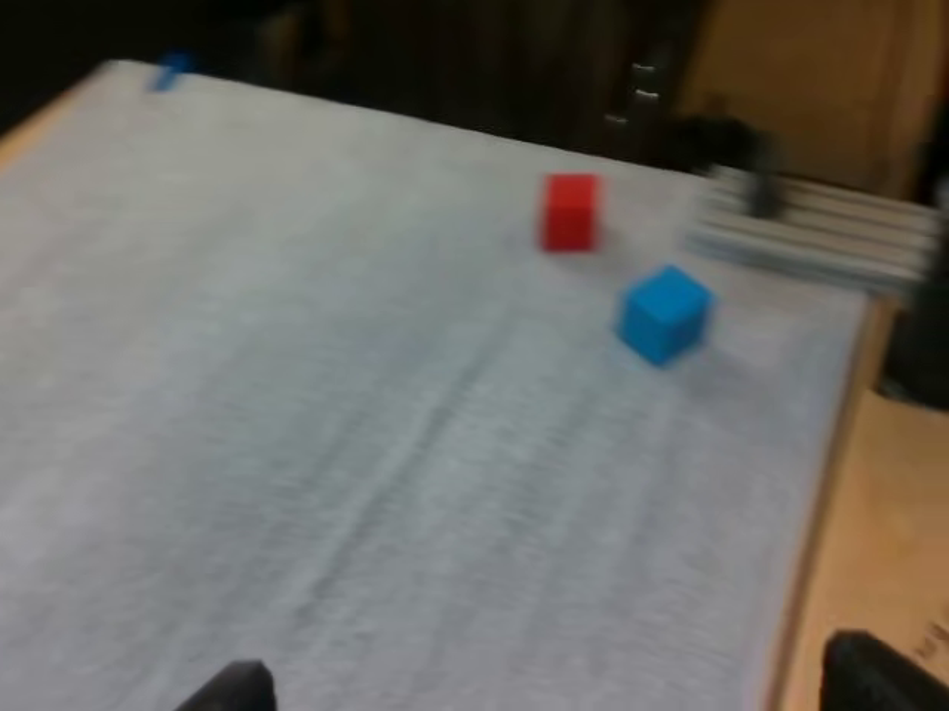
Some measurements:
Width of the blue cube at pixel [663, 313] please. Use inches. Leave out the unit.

1.9

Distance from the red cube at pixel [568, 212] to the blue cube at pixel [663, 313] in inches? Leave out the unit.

3.9

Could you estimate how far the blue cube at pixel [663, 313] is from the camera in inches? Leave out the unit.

18.6

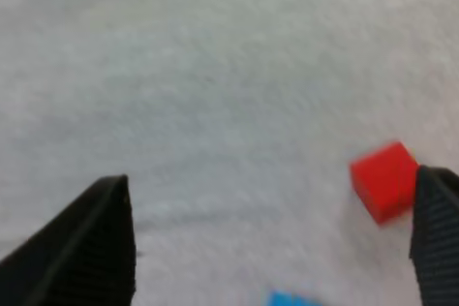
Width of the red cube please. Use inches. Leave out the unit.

1.8

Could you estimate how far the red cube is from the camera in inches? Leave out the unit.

15.6

